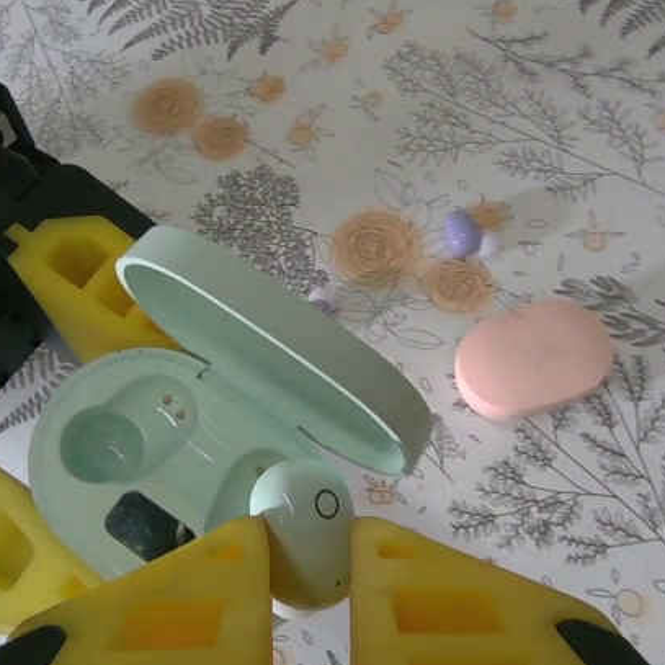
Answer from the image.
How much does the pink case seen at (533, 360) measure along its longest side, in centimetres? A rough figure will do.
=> 6
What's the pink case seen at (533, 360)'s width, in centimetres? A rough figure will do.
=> 4
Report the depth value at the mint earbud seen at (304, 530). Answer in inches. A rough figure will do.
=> 3
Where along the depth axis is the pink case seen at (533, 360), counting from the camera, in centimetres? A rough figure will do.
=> 24
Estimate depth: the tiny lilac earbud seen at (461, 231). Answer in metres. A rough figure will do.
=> 0.28
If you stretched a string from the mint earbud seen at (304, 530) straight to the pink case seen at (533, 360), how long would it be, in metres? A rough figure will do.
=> 0.18
